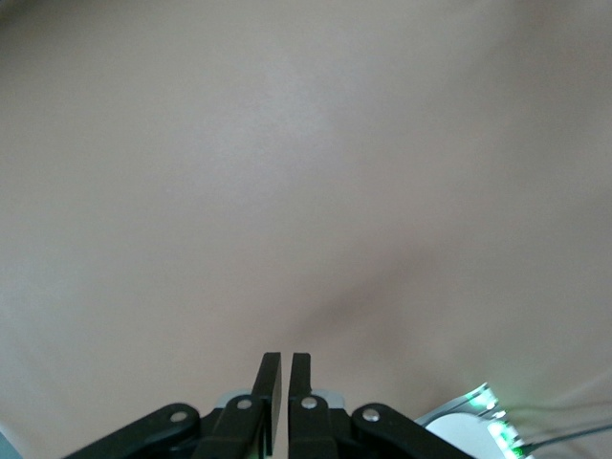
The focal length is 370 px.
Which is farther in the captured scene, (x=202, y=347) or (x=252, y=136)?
(x=202, y=347)

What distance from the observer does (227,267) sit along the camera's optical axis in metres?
0.586

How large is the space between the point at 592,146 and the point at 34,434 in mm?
1014

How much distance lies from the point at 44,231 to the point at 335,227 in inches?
17.84

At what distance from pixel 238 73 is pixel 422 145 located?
293 mm

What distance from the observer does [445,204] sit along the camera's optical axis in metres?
0.570

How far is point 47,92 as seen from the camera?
0.545 m

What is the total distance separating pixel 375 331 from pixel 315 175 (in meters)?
0.270

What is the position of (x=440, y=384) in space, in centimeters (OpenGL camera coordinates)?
(22.0, -25.4, -61.8)

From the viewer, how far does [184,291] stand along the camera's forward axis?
1.935ft

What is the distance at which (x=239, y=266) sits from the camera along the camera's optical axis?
58.6cm

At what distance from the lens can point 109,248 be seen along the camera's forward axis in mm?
578

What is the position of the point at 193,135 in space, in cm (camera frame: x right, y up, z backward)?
(-17.3, 14.8, -55.5)

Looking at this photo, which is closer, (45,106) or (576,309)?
(45,106)

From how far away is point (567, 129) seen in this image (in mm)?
548

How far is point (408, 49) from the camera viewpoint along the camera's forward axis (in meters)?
0.532

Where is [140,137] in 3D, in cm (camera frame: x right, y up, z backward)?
(-25.4, 14.5, -55.5)

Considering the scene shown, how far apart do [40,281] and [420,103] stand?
0.650 meters

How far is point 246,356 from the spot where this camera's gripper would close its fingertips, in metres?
0.474

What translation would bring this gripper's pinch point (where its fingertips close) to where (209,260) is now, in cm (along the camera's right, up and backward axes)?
(-14.6, 2.0, -42.0)

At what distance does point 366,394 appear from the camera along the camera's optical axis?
2.043 ft

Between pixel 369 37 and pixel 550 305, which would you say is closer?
pixel 369 37

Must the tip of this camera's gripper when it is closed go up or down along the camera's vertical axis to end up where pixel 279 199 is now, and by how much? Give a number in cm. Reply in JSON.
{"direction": "up", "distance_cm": 11.5}

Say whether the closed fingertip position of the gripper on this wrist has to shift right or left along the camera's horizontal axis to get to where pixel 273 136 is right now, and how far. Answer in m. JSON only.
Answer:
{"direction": "left", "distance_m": 0.044}

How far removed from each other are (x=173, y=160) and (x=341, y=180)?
0.257 metres
